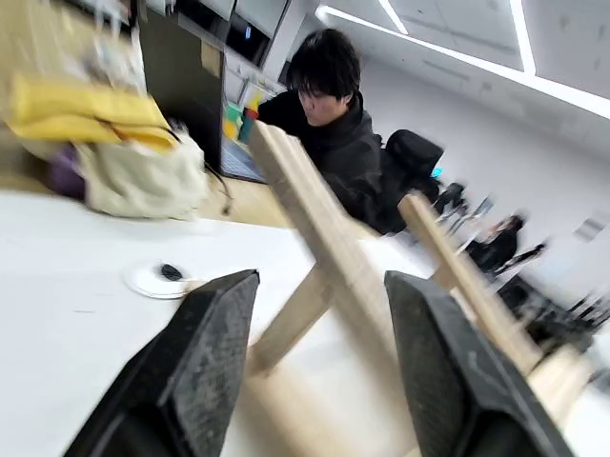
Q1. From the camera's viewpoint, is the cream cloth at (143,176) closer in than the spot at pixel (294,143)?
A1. No

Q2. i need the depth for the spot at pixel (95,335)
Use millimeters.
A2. Approximately 223 mm.

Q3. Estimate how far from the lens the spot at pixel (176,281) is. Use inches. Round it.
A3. I'd say 12 in.

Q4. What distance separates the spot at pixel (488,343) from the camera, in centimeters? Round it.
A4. About 6 cm.

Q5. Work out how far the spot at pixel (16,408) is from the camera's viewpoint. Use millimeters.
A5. The depth is 164 mm.

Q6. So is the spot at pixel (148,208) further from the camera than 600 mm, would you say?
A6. No

